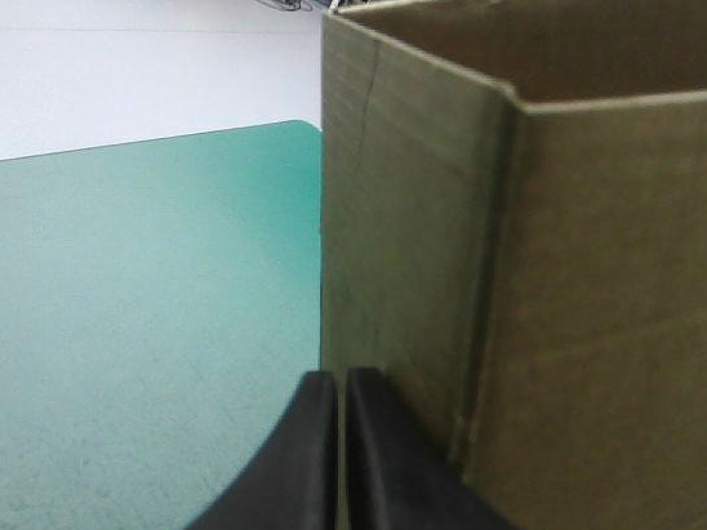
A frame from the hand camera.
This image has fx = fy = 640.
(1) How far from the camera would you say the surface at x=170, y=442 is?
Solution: Estimated at 0.488 meters.
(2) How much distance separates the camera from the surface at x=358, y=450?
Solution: The surface at x=358, y=450 sits about 0.095 meters away.
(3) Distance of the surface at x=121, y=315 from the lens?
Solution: 0.558 meters, roughly.
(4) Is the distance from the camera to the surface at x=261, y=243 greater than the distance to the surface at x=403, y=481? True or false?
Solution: True.
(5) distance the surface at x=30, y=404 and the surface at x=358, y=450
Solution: Looks like 0.441 meters.
